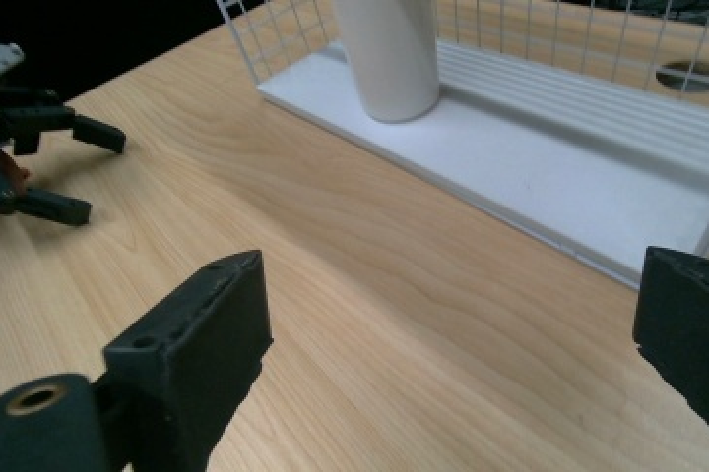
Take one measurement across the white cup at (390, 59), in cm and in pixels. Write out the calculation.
Real size: about 6.4 cm
Edge pixels: (348, 62), (437, 56)
Apparent size = sqrt((437 - 348)^2 + (62 - 56)^2) = 89 px
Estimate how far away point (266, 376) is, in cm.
22.9
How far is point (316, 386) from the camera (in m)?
0.221
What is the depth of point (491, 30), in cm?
44.5
